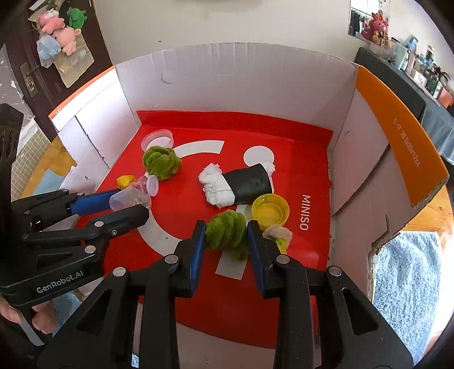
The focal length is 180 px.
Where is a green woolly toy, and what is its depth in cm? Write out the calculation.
Pixel: (161, 162)
Opposite edges: (147, 172), (174, 151)
Apparent size = √((174 - 147)² + (172 - 151)²) = 34 px
Actual size ≈ 3.3 cm
Distance from the camera = focal length × actual size / apparent size = 180 × 3.3 / 34 = 17.5 cm
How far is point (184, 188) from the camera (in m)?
0.167
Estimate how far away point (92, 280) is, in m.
0.062
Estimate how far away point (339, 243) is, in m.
0.112
